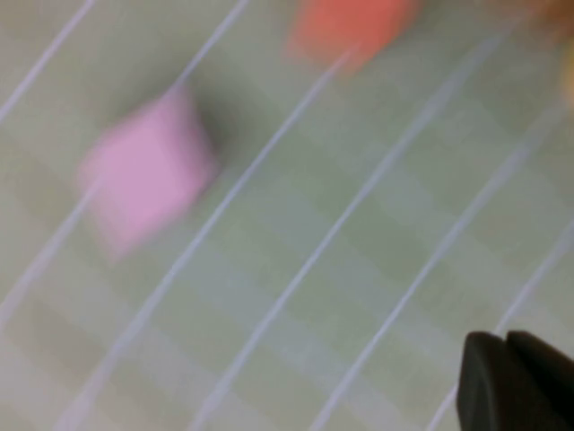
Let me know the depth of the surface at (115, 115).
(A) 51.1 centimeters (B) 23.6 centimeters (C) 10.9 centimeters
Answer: B
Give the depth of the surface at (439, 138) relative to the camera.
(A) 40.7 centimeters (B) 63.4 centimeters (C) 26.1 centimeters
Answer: C
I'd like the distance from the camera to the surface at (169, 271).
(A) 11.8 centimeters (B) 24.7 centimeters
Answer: B
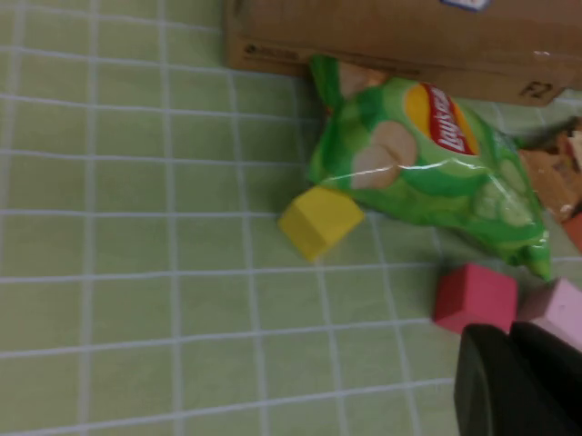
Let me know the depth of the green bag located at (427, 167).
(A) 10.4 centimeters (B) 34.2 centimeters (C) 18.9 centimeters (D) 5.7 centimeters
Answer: B
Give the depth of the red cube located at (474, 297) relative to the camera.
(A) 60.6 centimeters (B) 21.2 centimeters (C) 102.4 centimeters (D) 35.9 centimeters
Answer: D
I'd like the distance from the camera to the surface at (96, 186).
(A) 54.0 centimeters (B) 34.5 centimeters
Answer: B
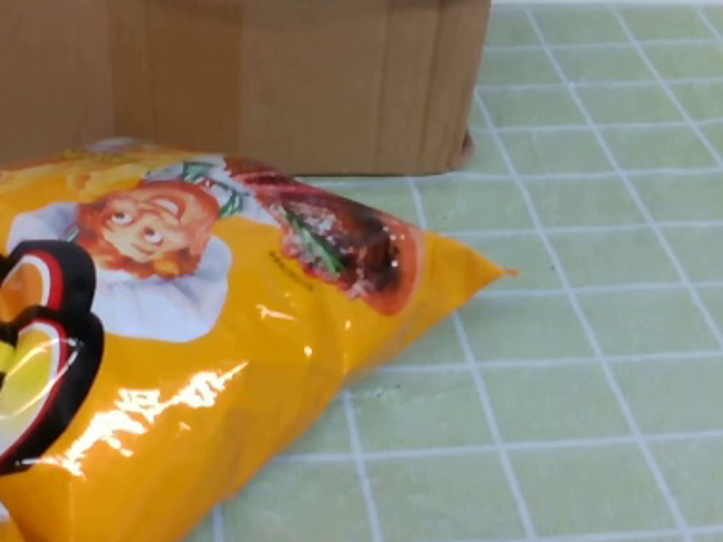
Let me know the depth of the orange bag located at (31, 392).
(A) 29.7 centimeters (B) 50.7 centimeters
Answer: A
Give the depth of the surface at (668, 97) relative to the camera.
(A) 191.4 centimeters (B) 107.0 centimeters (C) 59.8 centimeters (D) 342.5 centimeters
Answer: C
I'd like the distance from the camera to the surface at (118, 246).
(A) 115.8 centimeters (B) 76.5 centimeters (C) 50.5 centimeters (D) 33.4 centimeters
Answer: D
